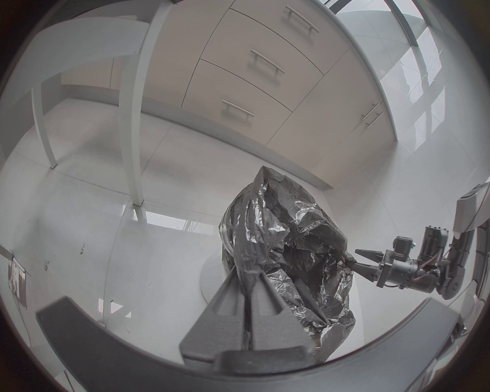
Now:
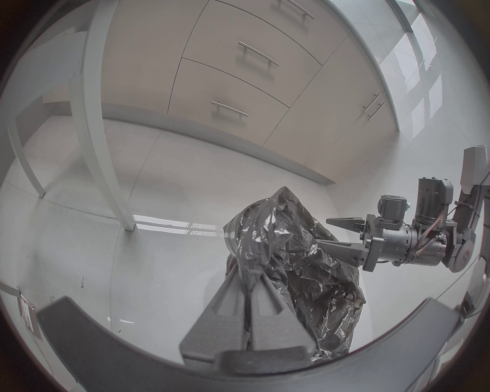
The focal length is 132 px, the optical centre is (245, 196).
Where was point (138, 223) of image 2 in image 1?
[145, 201]
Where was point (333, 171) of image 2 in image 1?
[331, 176]
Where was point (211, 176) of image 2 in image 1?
[216, 167]
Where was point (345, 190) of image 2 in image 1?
[342, 195]
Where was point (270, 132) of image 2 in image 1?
[273, 133]
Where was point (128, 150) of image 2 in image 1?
[142, 137]
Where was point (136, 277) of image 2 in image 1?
[137, 248]
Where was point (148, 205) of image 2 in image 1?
[157, 185]
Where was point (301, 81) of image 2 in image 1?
[304, 88]
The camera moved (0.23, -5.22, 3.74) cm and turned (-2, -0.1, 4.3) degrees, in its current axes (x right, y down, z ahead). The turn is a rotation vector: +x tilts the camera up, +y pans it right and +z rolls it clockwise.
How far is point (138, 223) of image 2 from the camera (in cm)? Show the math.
Same point in image 1: (145, 201)
Lens distortion: too large to triangulate
Depth ≈ 29.1 cm
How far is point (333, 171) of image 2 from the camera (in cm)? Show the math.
Same point in image 1: (331, 176)
Lens distortion: too large to triangulate
Depth ≈ 85.5 cm
